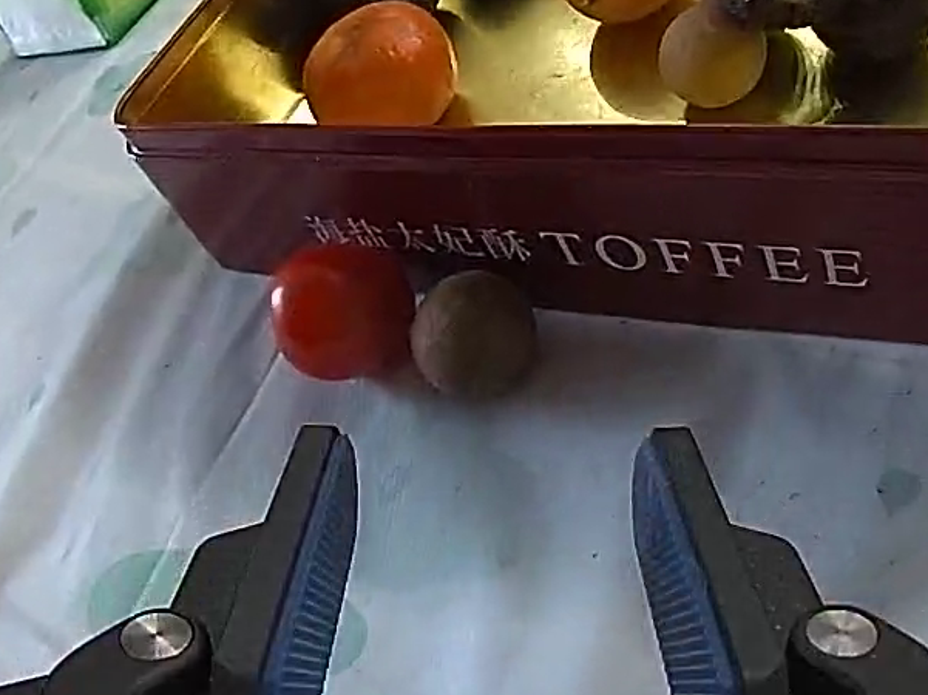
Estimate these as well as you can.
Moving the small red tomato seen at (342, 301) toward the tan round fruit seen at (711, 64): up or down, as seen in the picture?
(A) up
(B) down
(A)
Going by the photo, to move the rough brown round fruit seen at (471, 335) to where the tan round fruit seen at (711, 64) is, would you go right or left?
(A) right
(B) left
(A)
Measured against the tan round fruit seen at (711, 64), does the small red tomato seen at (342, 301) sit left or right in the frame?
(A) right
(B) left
(B)
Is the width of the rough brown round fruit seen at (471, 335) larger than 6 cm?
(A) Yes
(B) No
(B)
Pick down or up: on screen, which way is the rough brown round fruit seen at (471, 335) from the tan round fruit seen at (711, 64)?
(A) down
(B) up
(A)
